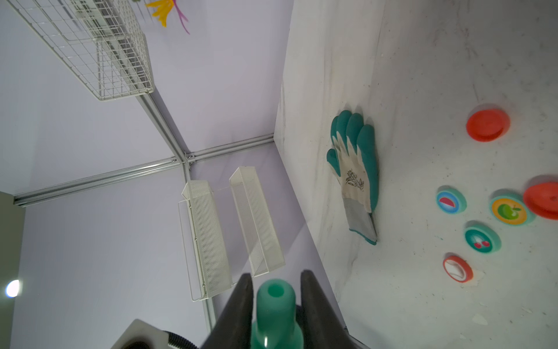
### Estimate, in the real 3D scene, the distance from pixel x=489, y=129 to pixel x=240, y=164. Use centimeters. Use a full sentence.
The segment joining pixel x=489, y=129 and pixel x=240, y=164 has a length of 75.6 centimetres.

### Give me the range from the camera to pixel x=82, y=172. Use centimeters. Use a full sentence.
Looking through the camera, pixel x=82, y=172 is about 68.2 centimetres away.

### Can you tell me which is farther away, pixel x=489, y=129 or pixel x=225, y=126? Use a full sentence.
Out of pixel x=489, y=129 and pixel x=225, y=126, the one further from the camera is pixel x=225, y=126.

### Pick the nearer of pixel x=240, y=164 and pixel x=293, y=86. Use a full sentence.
Between pixel x=240, y=164 and pixel x=293, y=86, the lens is nearest to pixel x=293, y=86.

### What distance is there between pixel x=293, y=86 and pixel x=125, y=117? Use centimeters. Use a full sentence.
Measured in 3D, the distance from pixel x=293, y=86 to pixel x=125, y=117 is 48.2 centimetres.

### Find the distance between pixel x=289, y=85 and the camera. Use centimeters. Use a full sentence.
Pixel x=289, y=85 sits 55.6 centimetres from the camera.

